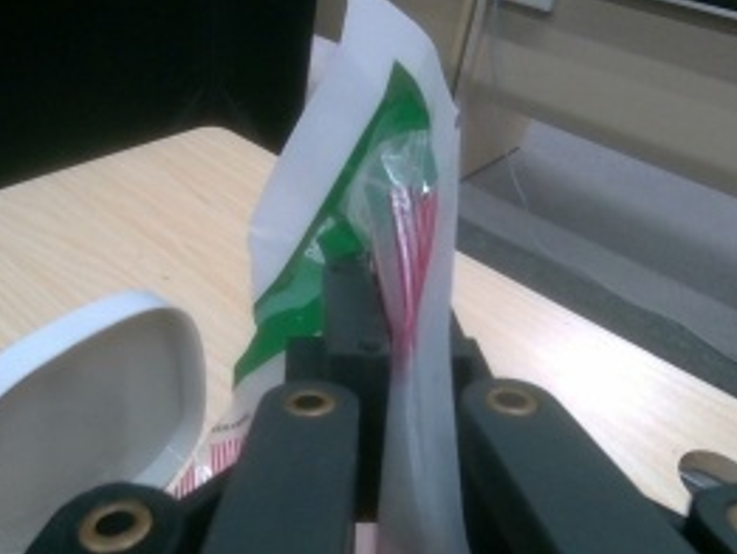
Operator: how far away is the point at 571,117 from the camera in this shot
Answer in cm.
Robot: 163.5 centimetres
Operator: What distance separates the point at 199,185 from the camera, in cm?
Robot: 55.6 centimetres
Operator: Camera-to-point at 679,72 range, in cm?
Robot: 143.8 centimetres
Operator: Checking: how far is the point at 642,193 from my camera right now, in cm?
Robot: 224.8 centimetres
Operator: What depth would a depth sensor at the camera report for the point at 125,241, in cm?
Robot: 47.2 centimetres
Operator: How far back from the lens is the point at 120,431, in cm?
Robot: 18.2 centimetres
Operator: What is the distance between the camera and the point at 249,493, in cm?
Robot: 5.7 centimetres
